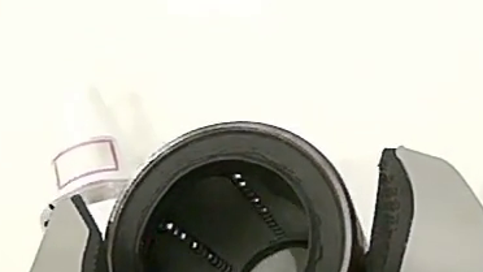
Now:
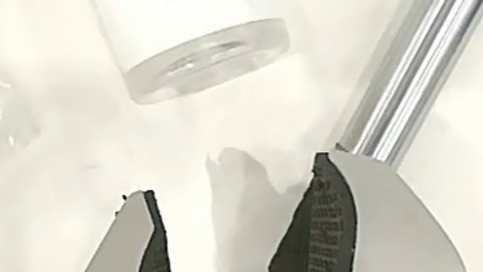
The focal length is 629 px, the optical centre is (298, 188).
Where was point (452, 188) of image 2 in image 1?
out of view
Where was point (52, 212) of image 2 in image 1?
out of view
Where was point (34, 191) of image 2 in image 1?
out of view
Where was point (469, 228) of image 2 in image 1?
out of view
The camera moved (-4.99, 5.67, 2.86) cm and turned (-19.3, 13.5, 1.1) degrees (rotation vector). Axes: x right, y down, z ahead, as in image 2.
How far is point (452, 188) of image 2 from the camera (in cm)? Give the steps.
Same point in image 1: out of view, so can't triangulate
Depth by eye ≈ 16.4 cm
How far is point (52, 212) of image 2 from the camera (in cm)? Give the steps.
Same point in image 1: out of view, so can't triangulate
Depth by eye ≈ 17.6 cm
